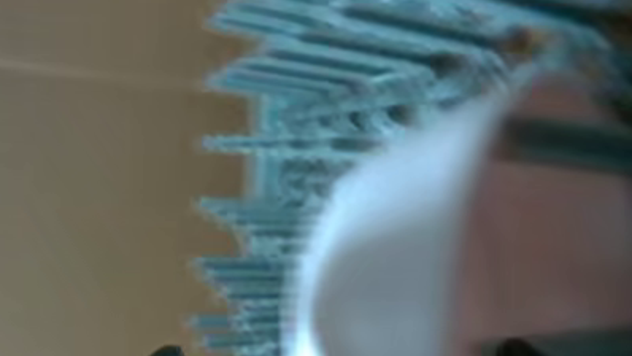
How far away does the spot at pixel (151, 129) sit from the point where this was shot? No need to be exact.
57cm
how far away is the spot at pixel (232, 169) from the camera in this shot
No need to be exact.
61cm
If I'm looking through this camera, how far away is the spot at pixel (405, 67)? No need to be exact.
32cm
